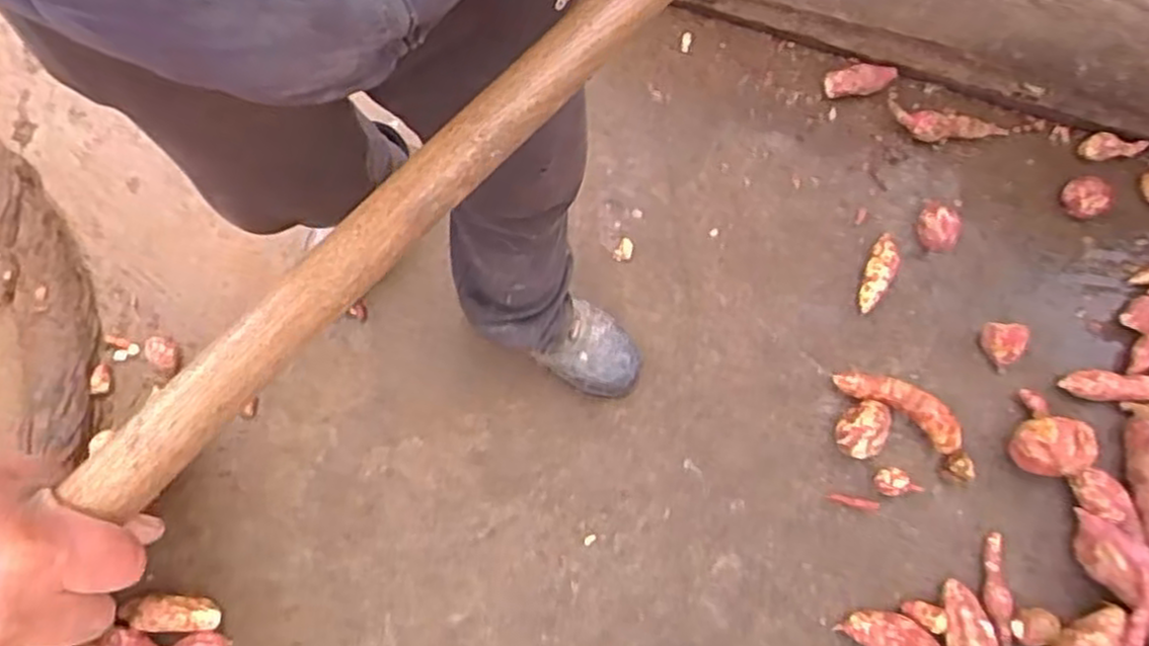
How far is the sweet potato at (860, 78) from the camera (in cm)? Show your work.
Endpoints: (823, 84), (898, 74)
Physical size ≈ 12.5 cm
Size in pixels = √((898 - 823)² + (84 - 74)²) = 76 px
Focal length ≈ 780 px
Distance = focal length · physical size / size in pixels = 780 · 12.5 / 76 = 128.3 cm
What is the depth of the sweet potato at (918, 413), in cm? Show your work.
Endpoints: (837, 373), (973, 477)
Physical size ≈ 25.2 cm
Size in pixels = √((973 - 837)² + (477 - 373)²) = 171 px
Distance = focal length · physical size / size in pixels = 780 · 25.2 / 171 = 114.9 cm
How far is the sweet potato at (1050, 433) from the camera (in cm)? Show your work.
Endpoints: (1006, 448), (1099, 448)
Physical size ≈ 12.9 cm
Size in pixels = 1099 - 1006 = 93 px
Distance = focal length · physical size / size in pixels = 780 · 12.9 / 93 = 108.2 cm
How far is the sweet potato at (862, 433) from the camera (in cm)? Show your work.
Endpoints: (862, 400), (862, 459)
Physical size ≈ 8.7 cm
Size in pixels = 459 - 400 = 59 px
Distance = focal length · physical size / size in pixels = 780 · 8.7 / 59 = 115.0 cm
